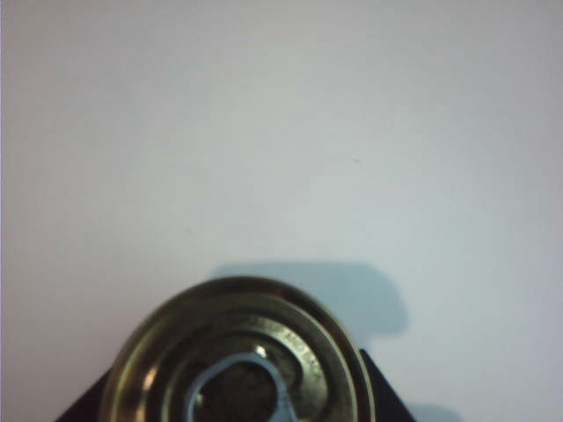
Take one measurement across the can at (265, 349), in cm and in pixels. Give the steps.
Actual span ≈ 5.2 cm
Endpoints: (121, 349), (357, 349)
Span in pixels = 357 - 121 = 236 px
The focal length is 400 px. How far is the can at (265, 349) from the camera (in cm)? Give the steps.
Distance = focal length * actual span / span in pixels = 400 * 5.2 / 236 = 8.8 cm
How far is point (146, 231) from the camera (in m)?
0.183
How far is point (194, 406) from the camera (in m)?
0.081
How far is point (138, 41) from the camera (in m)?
0.244
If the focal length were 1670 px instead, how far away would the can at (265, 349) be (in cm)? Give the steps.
Distance = focal length * actual span / span in pixels = 1670 * 5.2 / 236 = 36.8 cm
